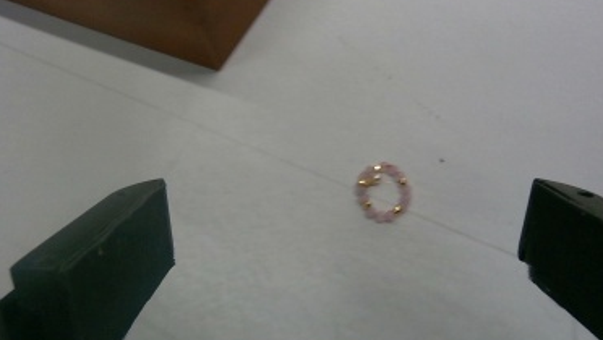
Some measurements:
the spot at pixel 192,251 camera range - 16 centimetres
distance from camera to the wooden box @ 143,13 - 18 centimetres
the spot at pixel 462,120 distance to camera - 18 centimetres
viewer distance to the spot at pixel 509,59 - 19 centimetres
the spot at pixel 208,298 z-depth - 15 centimetres
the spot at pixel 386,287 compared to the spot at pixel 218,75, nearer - The spot at pixel 386,287
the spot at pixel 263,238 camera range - 16 centimetres
